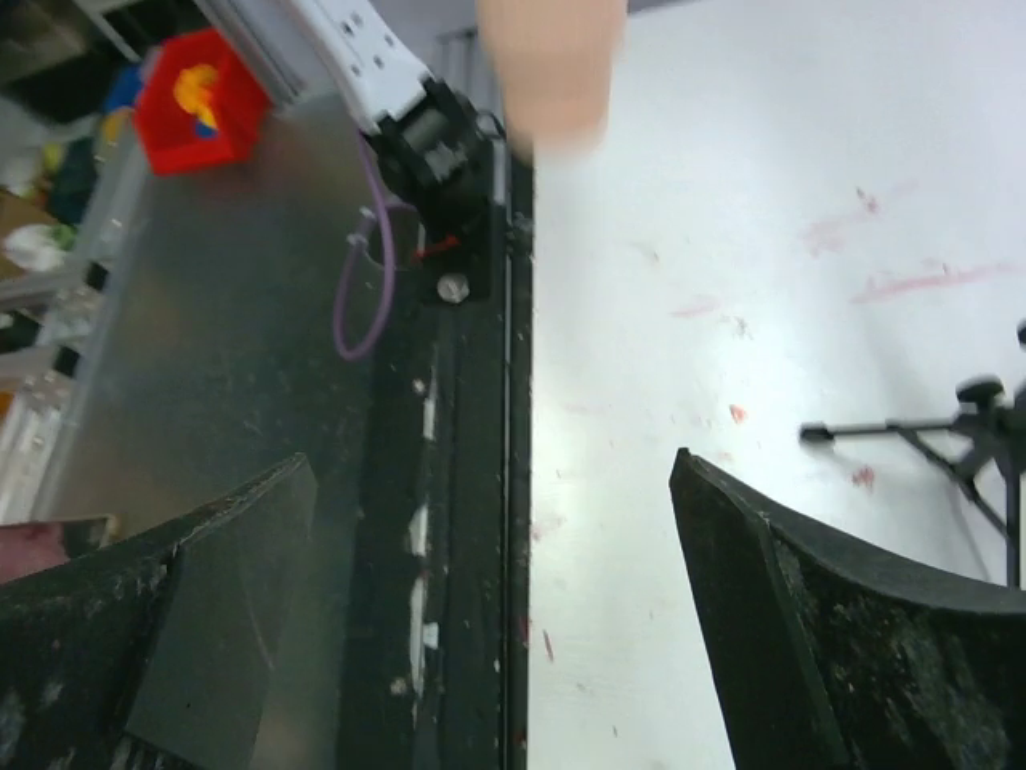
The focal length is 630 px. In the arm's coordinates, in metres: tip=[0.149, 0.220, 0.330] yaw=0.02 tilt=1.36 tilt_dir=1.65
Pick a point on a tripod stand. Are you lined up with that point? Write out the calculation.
Tripod stand: at (991, 424)
Spot straight below the gripper: (641, 627)
Offset right in the image ≈ 0.200 m
Offset up in the image ≈ 0.079 m
Image right, in the arm's axes = (cos(yaw), sin(yaw)) = (cos(0.02), sin(0.02)) = (1.000, 0.020)
Image up, in the arm's axes = (-sin(yaw), cos(yaw)) = (-0.020, 1.000)
Move = offset right × image right + offset up × image up = 0.200 × (1.000, 0.020) + 0.079 × (-0.020, 1.000) = (0.198, 0.083) m
Goal = tip + move = (0.149, 0.220) + (0.198, 0.083) = (0.347, 0.303) m
Length of the move = √(0.198² + 0.083²) = 0.215 m
Lined up (within 0.02 m)? 0.215 ≥ 0.02, so no
